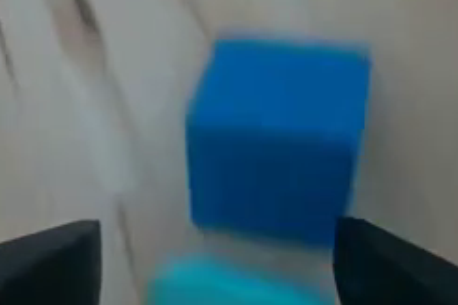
Query: Measure the width of the dark blue cube seen at x=277, y=137 from the image. Measure in centimetres. Round it. Just the number.
Result: 3
